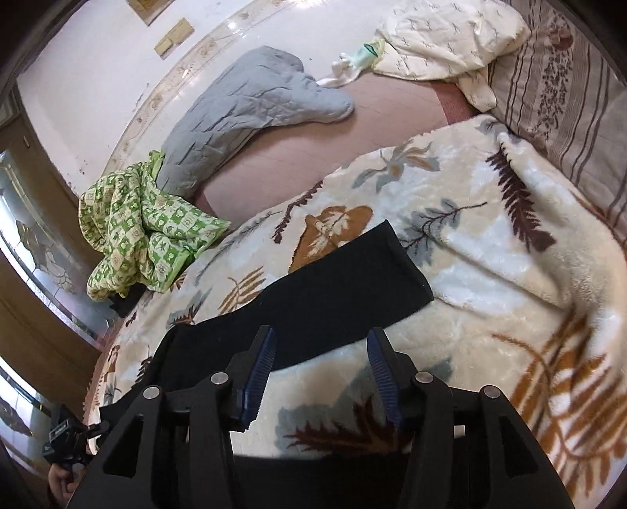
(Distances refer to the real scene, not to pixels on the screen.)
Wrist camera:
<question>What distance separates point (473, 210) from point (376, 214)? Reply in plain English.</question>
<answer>Measured in 3D, the distance from point (473, 210) to point (376, 214) is 13.1 centimetres.</answer>
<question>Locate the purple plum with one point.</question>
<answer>This image doesn't seem to have a purple plum in it.</answer>
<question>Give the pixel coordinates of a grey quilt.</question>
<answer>(250, 109)</answer>
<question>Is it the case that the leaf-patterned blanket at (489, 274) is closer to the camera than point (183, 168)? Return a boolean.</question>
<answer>True</answer>
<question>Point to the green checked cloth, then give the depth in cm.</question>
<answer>(137, 231), 51.5 centimetres</answer>
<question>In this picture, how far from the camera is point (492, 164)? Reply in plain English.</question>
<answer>Seen from the camera, point (492, 164) lies at a depth of 24.2 centimetres.</answer>
